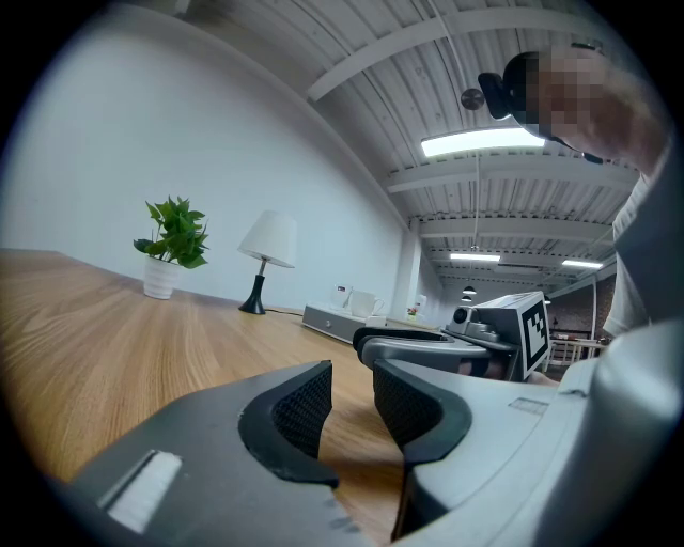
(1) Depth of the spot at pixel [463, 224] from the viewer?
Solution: ~2.99 m.
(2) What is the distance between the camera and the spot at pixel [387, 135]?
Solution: ~1.79 m.
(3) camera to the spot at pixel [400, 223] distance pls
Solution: ~3.08 m.
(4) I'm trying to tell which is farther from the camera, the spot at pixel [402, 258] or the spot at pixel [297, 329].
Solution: The spot at pixel [402, 258].
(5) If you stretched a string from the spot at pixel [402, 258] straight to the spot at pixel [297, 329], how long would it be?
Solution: ~3.04 m.
